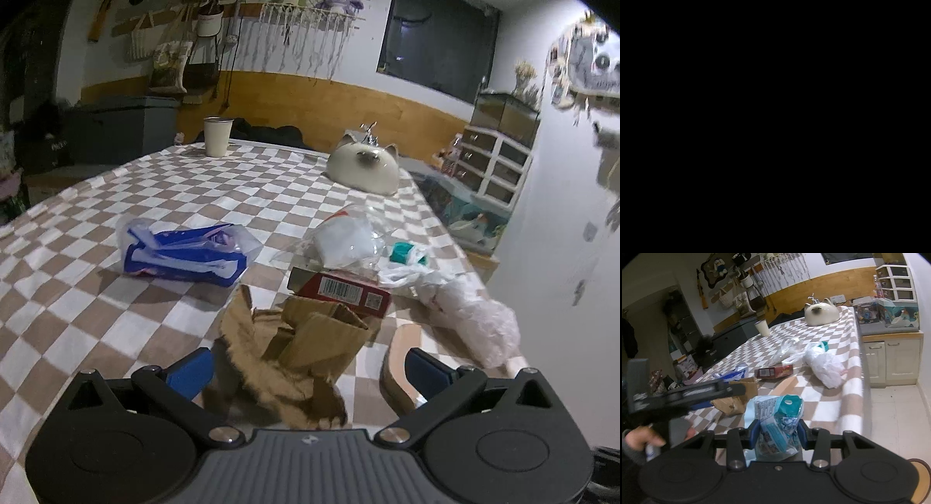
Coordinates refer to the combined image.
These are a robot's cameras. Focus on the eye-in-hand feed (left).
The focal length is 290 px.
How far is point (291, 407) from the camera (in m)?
0.147
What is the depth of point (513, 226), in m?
1.035
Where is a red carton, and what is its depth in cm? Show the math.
Pixel: (341, 290)
Edge pixels: (289, 277), (388, 306)
Span in the image = √((388 - 289)² + (306 - 277)²) = 103 px
Actual span ≈ 8.9 cm
Depth = focal length × actual span / span in the image = 290 × 8.9 / 103 = 25.1 cm
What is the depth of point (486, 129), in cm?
93.3
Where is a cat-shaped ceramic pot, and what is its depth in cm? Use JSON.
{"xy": [364, 168], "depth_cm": 60.4}
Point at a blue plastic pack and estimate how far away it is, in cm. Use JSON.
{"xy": [181, 255], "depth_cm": 23.1}
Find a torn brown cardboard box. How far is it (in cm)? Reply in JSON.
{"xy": [305, 344], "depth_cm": 16.1}
